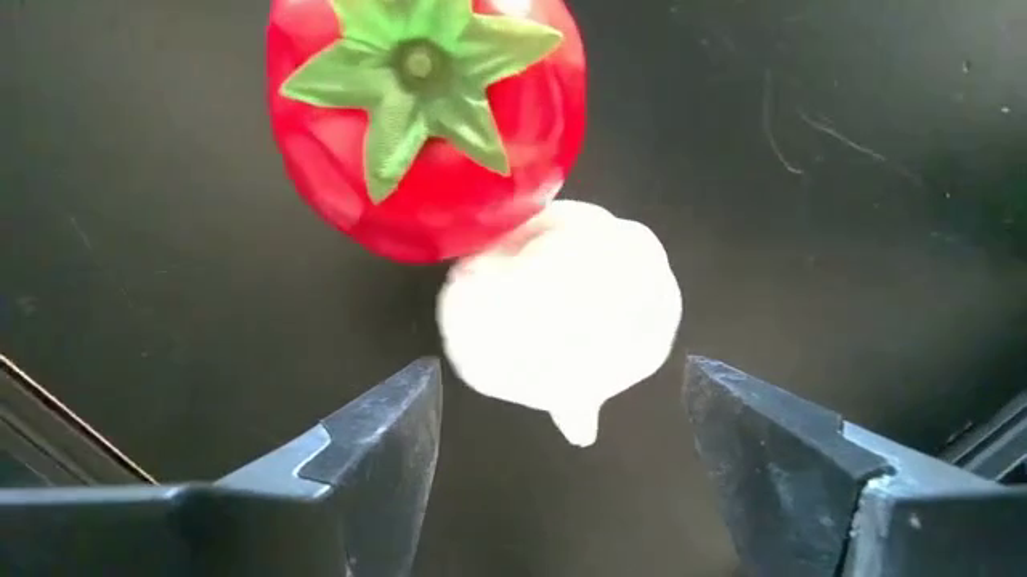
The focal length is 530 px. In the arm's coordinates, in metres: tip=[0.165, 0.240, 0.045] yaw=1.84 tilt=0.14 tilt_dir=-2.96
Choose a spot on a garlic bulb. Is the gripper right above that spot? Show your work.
Garlic bulb: pixel (559, 313)
Where the gripper would land: (569, 365)
Offset right in the picture ≈ -0.002 m
Offset up in the picture ≈ 0.012 m
Picture right, in the arm's axes = (cos(yaw), sin(yaw)) = (cos(1.84), sin(1.84)) = (-0.266, 0.964)
Picture up, in the arm's axes = (-sin(yaw), cos(yaw)) = (-0.964, -0.266)
Move = offset right × picture right + offset up × picture up = -0.002 × (-0.266, 0.964) + 0.012 × (-0.964, -0.266) = (-0.011, -0.005) m
Target = tip + move = (0.165, 0.240) + (-0.011, -0.005) = (0.154, 0.235) m
Distance to move = √((-0.011)² + (-0.005)²) = 0.012 m
Lined up (within 0.02 m)? 0.012 < 0.02, so yes
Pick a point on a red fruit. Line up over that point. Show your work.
Red fruit: pixel (421, 119)
Where the gripper would land: (569, 365)
Offset right in the picture ≈ -0.028 m
Offset up in the picture ≈ 0.051 m
Picture right, in the arm's axes = (cos(yaw), sin(yaw)) = (cos(1.84), sin(1.84)) = (-0.266, 0.964)
Picture up, in the arm's axes = (-sin(yaw), cos(yaw)) = (-0.964, -0.266)
Move = offset right × picture right + offset up × picture up = -0.028 × (-0.266, 0.964) + 0.051 × (-0.964, -0.266) = (-0.042, -0.041) m
Target = tip + move = (0.165, 0.240) + (-0.042, -0.041) = (0.123, 0.199) m
Distance to move = √((-0.042)² + (-0.041)²) = 0.059 m
Lined up already (within 0.02 m)? 0.059 ≥ 0.02, so no
